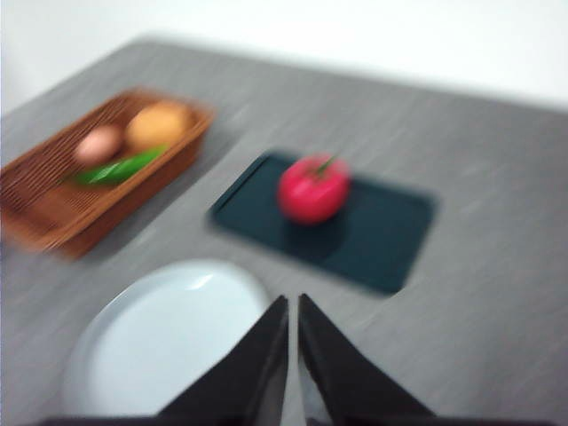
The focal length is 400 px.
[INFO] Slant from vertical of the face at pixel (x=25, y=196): 16 deg
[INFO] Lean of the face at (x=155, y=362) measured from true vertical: 89 deg
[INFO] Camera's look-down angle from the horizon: 46 deg
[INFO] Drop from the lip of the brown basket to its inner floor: 6.1 centimeters
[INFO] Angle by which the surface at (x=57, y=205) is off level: 0 deg
